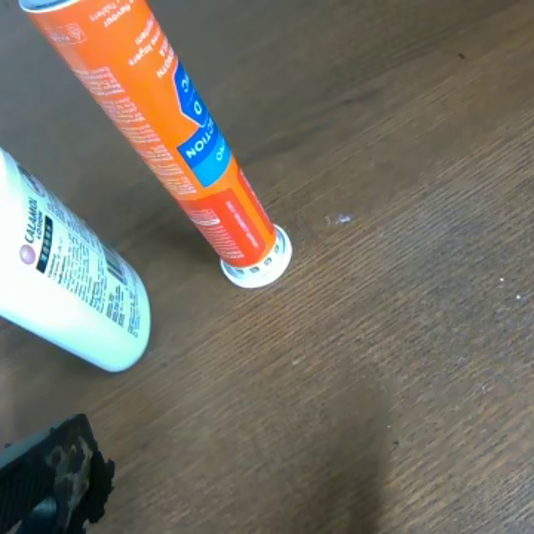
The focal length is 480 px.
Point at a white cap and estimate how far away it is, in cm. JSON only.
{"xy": [251, 276], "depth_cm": 22.2}
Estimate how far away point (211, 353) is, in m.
0.214
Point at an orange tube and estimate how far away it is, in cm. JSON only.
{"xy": [107, 37], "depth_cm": 12.1}
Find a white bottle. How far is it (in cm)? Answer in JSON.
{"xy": [5, 245], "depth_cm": 15.0}
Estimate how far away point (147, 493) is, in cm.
18.9
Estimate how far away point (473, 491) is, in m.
0.165
